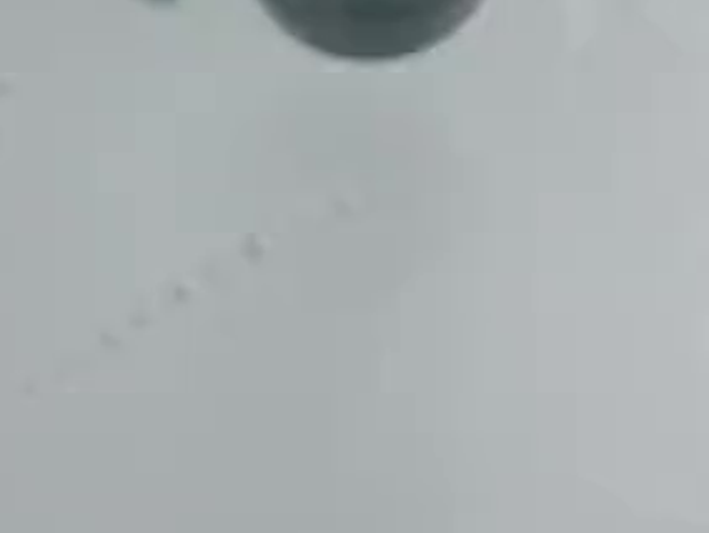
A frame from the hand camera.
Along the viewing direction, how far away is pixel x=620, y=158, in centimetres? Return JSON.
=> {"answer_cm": 19.2}
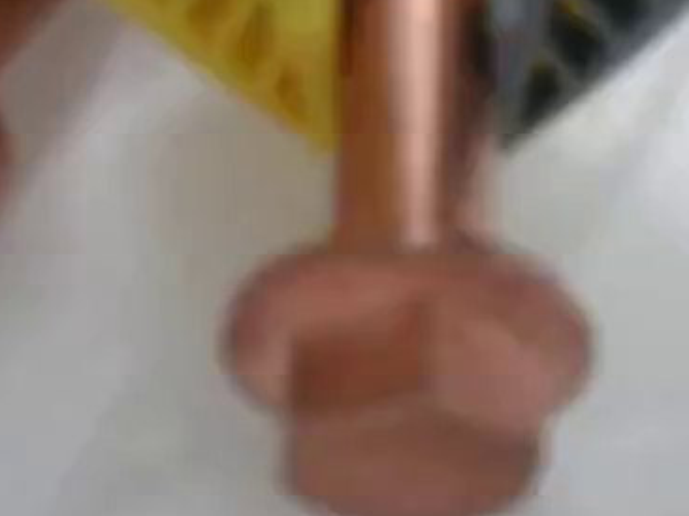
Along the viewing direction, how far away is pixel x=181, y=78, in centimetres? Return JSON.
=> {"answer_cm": 13.7}
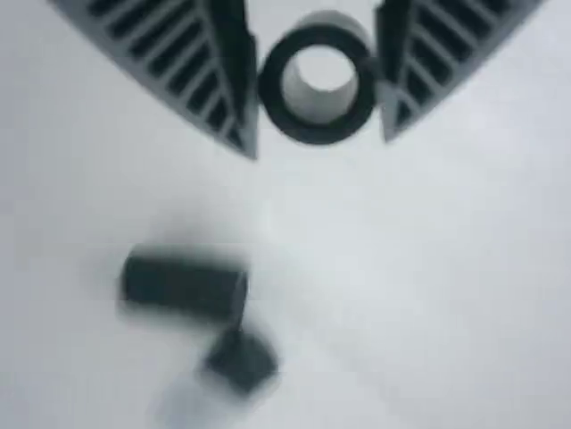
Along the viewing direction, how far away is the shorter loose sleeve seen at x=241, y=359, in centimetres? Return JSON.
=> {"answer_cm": 23.5}
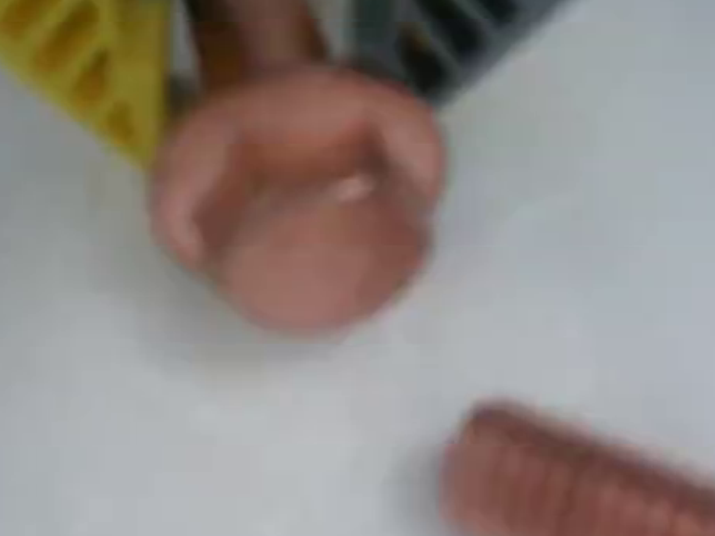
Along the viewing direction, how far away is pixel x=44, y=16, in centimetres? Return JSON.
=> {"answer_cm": 7.5}
